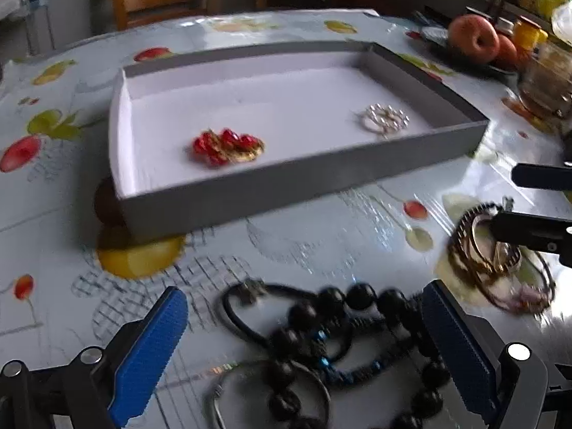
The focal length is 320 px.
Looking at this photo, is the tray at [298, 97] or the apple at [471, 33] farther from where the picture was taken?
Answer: apple
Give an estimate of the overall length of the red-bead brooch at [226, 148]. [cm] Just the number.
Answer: 5.3
